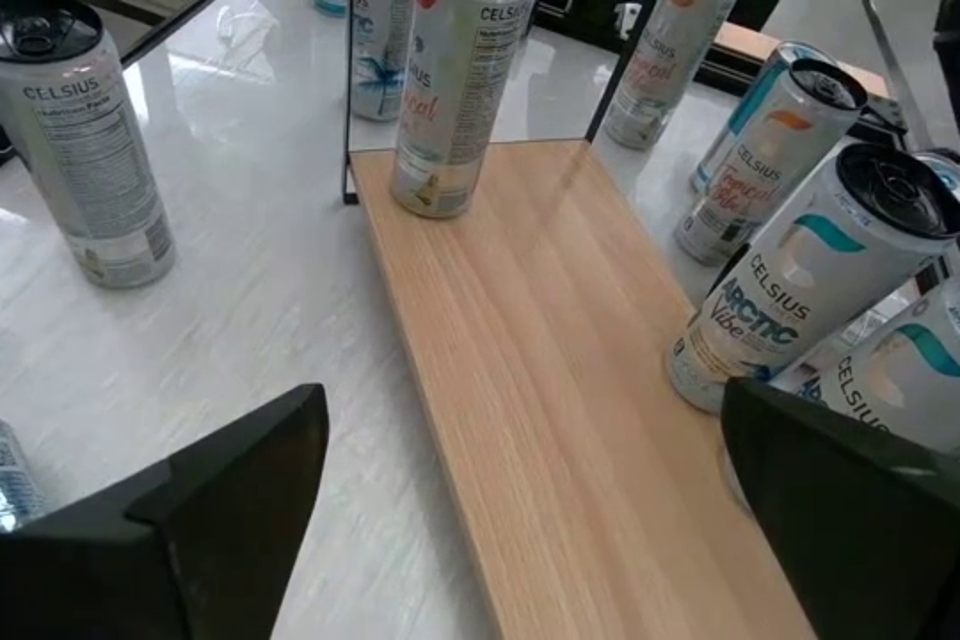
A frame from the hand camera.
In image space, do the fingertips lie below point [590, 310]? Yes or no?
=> Yes.
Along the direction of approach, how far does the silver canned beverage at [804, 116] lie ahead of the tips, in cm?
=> 29.7 cm in the pointing direction.
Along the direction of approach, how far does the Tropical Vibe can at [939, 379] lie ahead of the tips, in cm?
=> 8.4 cm in the pointing direction.
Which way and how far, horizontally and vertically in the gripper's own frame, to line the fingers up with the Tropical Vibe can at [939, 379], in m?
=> Move the gripper 0.154 m right and 0.036 m down.
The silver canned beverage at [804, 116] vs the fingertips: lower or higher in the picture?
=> The silver canned beverage at [804, 116] is higher in the picture.
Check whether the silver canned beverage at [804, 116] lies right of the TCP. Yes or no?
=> Yes.
